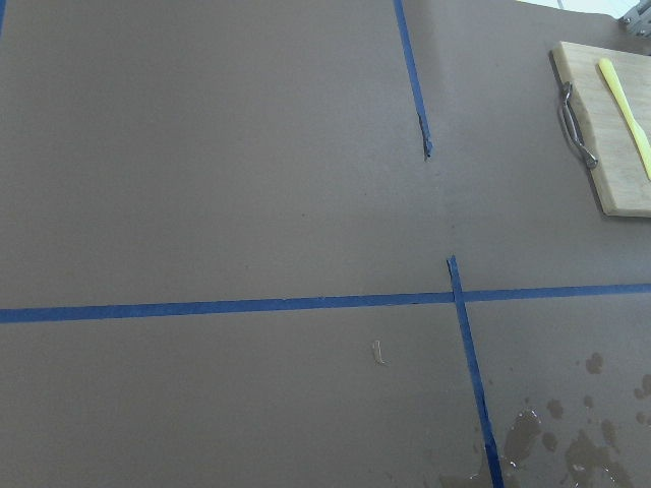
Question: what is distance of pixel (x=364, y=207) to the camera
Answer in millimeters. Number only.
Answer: 450

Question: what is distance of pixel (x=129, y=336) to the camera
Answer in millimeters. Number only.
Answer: 352

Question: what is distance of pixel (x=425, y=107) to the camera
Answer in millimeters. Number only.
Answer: 515

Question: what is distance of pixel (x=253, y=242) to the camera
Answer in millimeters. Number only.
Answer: 406

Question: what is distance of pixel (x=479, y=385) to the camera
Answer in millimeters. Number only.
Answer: 420

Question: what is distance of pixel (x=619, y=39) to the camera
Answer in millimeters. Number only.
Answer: 657

